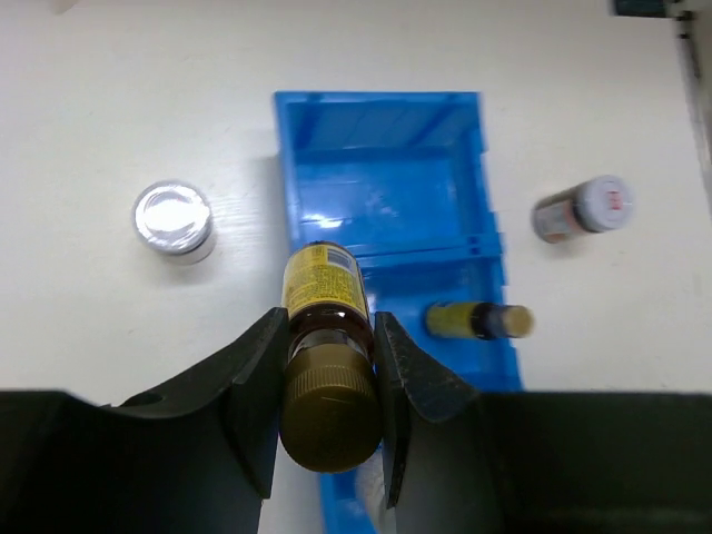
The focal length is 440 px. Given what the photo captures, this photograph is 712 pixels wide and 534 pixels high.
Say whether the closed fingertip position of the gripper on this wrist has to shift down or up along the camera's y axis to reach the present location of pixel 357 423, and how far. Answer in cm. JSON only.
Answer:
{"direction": "down", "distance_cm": 2.2}

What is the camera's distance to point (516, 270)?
1.794ft

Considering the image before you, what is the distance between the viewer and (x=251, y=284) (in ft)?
1.536

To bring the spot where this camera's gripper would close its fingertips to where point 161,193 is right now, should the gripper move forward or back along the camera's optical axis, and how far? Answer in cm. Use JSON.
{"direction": "forward", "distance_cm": 21.4}

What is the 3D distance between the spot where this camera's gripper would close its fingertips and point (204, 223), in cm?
25.6

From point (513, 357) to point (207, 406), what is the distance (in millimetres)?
457

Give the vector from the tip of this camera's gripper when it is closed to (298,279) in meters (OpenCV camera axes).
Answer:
(-0.013, -0.013, 0.018)

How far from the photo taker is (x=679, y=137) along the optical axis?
0.635 meters

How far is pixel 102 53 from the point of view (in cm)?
45.4

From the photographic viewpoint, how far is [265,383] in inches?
3.88

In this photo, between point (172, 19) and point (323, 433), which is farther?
point (172, 19)

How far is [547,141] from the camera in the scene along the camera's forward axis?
578 millimetres

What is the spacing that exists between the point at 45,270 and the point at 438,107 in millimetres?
419

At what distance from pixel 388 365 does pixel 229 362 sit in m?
0.035

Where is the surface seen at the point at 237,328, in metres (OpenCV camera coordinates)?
(-0.116, 0.060, 0.460)

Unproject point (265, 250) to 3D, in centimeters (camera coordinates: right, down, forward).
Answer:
(-8.9, -2.2, 47.5)

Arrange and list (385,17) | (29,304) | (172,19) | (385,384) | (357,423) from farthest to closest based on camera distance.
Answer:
(385,17)
(172,19)
(29,304)
(357,423)
(385,384)

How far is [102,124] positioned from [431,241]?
14.01 inches

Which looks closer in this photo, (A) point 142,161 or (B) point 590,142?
(A) point 142,161

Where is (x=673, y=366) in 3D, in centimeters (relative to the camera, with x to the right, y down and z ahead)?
(44.5, 13.0, 58.9)

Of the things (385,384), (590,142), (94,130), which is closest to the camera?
(385,384)

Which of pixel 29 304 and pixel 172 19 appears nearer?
pixel 29 304

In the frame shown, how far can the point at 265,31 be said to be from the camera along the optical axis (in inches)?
19.65

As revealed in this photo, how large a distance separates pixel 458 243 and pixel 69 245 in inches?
14.96

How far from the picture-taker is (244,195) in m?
0.476

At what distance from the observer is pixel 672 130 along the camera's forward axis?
2.076 feet

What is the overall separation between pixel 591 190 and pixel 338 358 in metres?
0.458
